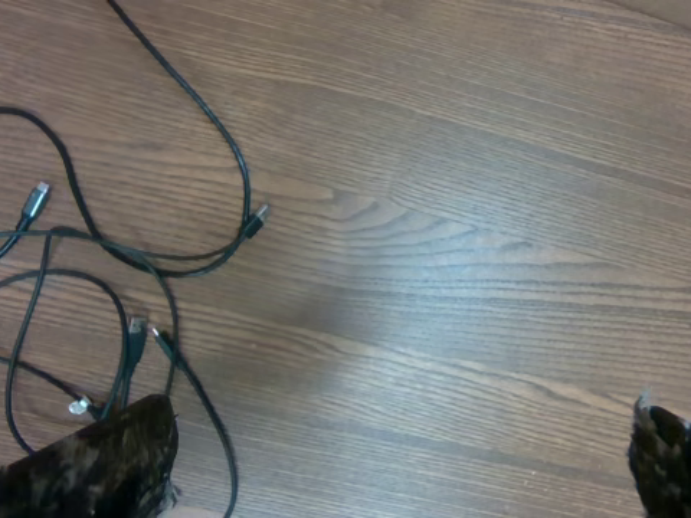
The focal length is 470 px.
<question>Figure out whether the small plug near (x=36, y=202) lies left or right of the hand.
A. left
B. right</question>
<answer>A</answer>
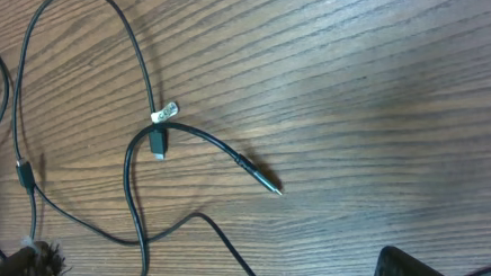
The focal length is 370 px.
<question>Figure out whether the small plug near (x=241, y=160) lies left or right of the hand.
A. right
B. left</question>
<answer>A</answer>
